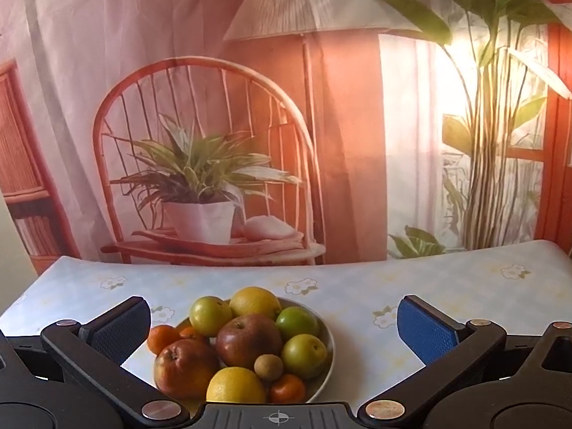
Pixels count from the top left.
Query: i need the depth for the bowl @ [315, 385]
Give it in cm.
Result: 33.6 centimetres.
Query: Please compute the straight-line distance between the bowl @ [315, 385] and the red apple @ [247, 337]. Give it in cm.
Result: 8.1 centimetres.
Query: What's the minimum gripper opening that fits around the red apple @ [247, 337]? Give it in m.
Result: 0.064 metres.
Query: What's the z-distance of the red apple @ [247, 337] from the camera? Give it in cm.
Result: 35.3 centimetres.
